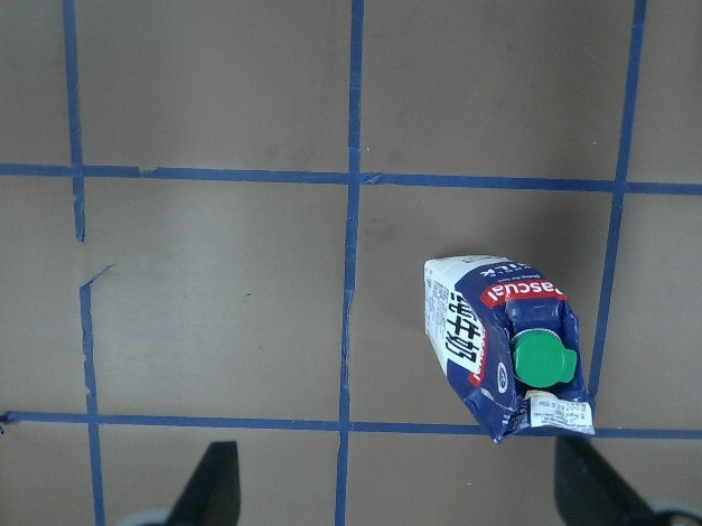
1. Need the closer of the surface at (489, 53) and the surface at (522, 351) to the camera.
The surface at (522, 351) is the nearer one.
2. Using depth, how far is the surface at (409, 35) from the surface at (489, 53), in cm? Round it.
They're about 7 cm apart.
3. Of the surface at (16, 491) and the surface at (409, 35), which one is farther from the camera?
The surface at (16, 491) sits farther back.
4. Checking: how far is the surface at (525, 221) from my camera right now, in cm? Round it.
About 47 cm from the camera.
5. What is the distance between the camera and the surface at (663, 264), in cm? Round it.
Approximately 47 cm.
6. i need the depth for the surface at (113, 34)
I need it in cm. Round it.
About 44 cm.
